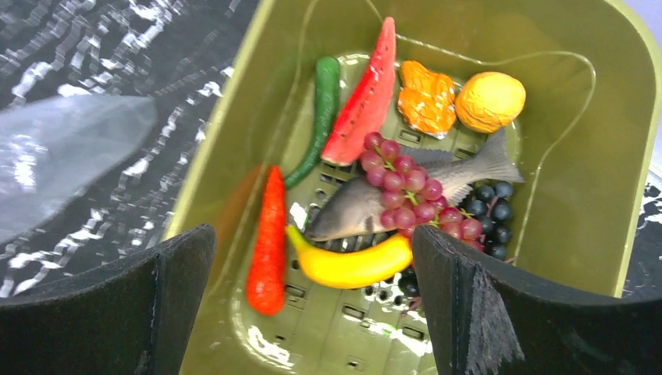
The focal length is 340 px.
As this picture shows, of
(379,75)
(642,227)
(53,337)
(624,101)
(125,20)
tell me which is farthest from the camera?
(125,20)

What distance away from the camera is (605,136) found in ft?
0.823

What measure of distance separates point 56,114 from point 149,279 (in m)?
0.427

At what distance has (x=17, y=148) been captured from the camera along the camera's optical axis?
39.2 centimetres

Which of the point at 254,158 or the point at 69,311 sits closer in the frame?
the point at 69,311

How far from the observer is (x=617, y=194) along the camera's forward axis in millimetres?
225

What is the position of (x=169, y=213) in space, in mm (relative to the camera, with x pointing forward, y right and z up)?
(380, -182, -26)

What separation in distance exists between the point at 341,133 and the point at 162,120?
0.230 metres

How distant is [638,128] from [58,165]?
548 millimetres

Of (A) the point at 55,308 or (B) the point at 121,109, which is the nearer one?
(A) the point at 55,308

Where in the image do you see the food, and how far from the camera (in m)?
(390, 180), 0.286 m

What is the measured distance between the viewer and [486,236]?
13.10 inches

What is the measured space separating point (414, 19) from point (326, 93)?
10.7 centimetres

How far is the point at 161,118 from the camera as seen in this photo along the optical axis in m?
0.396

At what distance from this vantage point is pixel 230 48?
407mm

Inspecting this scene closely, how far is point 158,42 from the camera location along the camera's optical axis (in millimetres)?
409

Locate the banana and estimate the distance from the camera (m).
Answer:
[351, 266], 0.313 m

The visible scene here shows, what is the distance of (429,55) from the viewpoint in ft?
1.140

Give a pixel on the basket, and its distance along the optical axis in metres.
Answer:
[594,156], 0.257 metres

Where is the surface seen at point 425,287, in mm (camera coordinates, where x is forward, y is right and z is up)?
(129, 36, -37)
